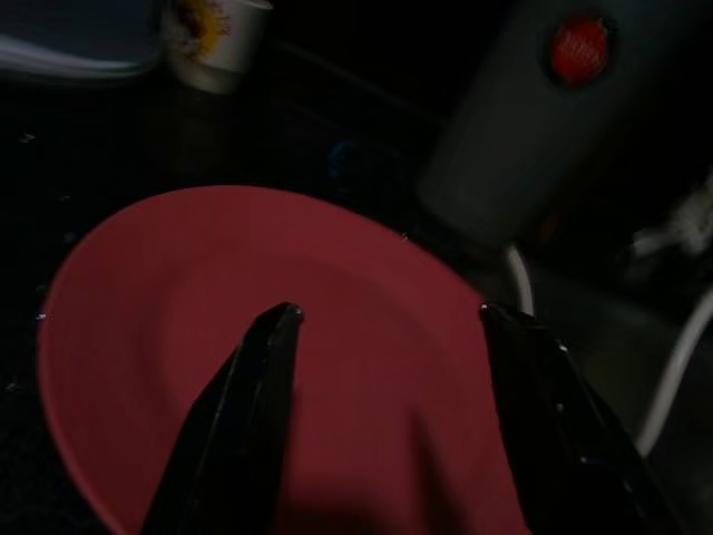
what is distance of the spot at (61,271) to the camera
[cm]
15.9 cm

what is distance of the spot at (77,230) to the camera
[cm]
20.8 cm

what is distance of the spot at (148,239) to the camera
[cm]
19.5 cm

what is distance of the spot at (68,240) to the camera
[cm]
20.1 cm

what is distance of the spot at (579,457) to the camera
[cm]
6.5 cm

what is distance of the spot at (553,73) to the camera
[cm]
31.7 cm

